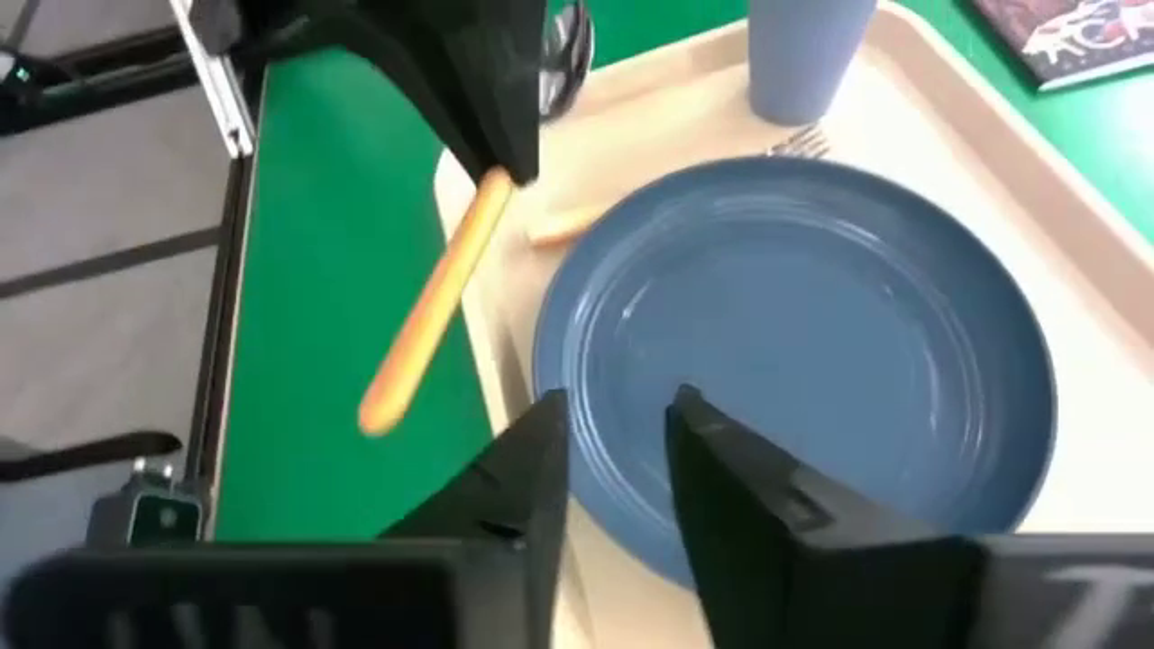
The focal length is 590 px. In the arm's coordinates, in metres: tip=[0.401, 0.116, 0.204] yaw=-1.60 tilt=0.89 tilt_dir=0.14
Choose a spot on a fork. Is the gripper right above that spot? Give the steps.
Fork: at (554, 228)
Where the gripper would land: (681, 560)
Error right in the image ≈ -0.064 m
Error up in the image ≈ 0.201 m
Image right, in the arm's axes = (cos(yaw), sin(yaw)) = (cos(-1.60), sin(-1.60)) = (-0.029, -1.000)
Image up, in the arm's axes = (-sin(yaw), cos(yaw)) = (1.000, -0.029)
Move = error right * image right + error up * image up = -0.064 * (-0.029, -1.000) + 0.201 * (1.000, -0.029) = (0.203, 0.058) m
New position = tip + move = (0.401, 0.116) + (0.203, 0.058) = (0.604, 0.174) m
Distance to move = sqrt(0.203^2 + 0.058^2) = 0.211 m
Lined up (within 0.02 m)? 0.211 >= 0.02, so no
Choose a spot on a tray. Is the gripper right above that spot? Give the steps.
Tray: at (924, 127)
Where the gripper would land: (681, 560)
Error right in the image ≈ 0.180 m
Error up in the image ≈ 0.261 m
Image right, in the arm's axes = (cos(yaw), sin(yaw)) = (cos(-1.60), sin(-1.60)) = (-0.029, -1.000)
Image up, in the arm's axes = (-sin(yaw), cos(yaw)) = (1.000, -0.029)
Move = error right * image right + error up * image up = 0.180 * (-0.029, -1.000) + 0.261 * (1.000, -0.029) = (0.256, -0.188) m
New position = tip + move = (0.401, 0.116) + (0.256, -0.188) = (0.657, -0.072) m
Distance to move = sqrt(0.256^2 + (-0.188)^2) = 0.318 m
Lined up (within 0.02 m)? 0.318 >= 0.02, so no
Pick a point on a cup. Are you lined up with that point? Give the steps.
Cup: at (806, 33)
Where the gripper would land: (681, 560)
Error right in the image ≈ 0.095 m
Error up in the image ≈ 0.263 m
Image right, in the arm's axes = (cos(yaw), sin(yaw)) = (cos(-1.60), sin(-1.60)) = (-0.029, -1.000)
Image up, in the arm's axes = (-sin(yaw), cos(yaw)) = (1.000, -0.029)
Move = error right * image right + error up * image up = 0.095 * (-0.029, -1.000) + 0.263 * (1.000, -0.029) = (0.260, -0.103) m
New position = tip + move = (0.401, 0.116) + (0.260, -0.103) = (0.661, 0.013) m
Distance to move = sqrt(0.260^2 + (-0.103)^2) = 0.280 m
Lined up (within 0.02 m)? 0.280 >= 0.02, so no
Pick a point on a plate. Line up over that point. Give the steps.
Plate: at (776, 282)
Where the gripper would land: (681, 560)
Error right in the image ≈ 0.067 m
Error up in the image ≈ 0.148 m
Image right, in the arm's axes = (cos(yaw), sin(yaw)) = (cos(-1.60), sin(-1.60)) = (-0.029, -1.000)
Image up, in the arm's axes = (-sin(yaw), cos(yaw)) = (1.000, -0.029)
Move = error right * image right + error up * image up = 0.067 * (-0.029, -1.000) + 0.148 * (1.000, -0.029) = (0.146, -0.071) m
New position = tip + move = (0.401, 0.116) + (0.146, -0.071) = (0.547, 0.045) m
Distance to move = sqrt(0.146^2 + (-0.071)^2) = 0.162 m
Lined up already (within 0.02 m)? 0.162 >= 0.02, so no
